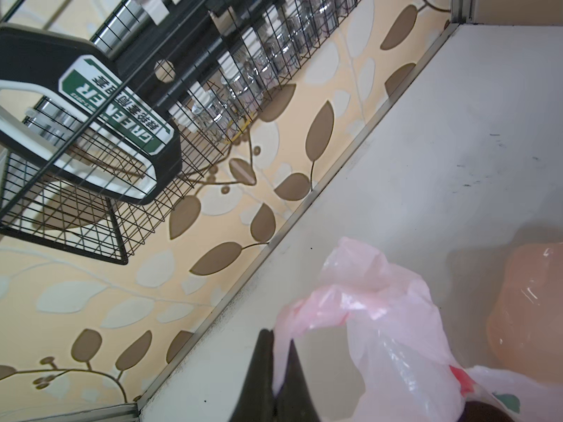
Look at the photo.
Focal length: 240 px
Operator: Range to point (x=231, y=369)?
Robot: 47.0cm
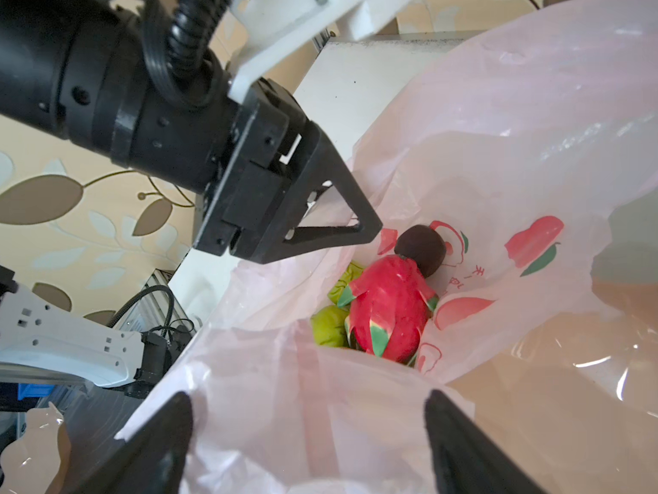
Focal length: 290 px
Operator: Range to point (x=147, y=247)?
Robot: 69.5cm
